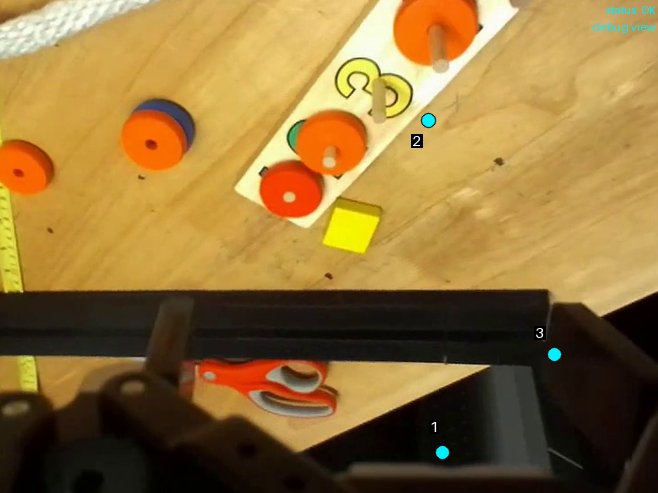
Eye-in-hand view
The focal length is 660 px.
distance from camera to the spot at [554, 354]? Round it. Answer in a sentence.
It's about 16 centimetres away.
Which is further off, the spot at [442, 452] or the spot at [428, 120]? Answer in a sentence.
The spot at [442, 452] is the more distant one.
